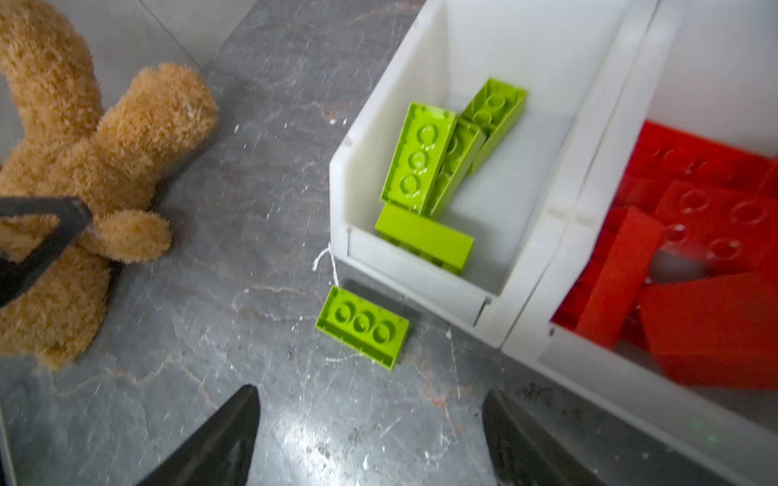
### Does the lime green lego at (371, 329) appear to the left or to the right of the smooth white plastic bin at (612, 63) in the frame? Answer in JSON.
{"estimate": "left"}

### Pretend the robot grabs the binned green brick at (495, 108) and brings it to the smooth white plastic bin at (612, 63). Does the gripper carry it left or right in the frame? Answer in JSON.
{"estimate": "right"}

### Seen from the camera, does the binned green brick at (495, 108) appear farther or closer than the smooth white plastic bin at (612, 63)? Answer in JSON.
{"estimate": "farther"}

